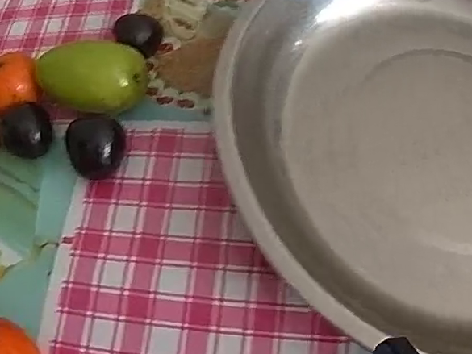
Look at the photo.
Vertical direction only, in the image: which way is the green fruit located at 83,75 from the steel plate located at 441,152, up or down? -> up
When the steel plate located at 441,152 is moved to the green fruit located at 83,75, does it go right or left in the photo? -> left
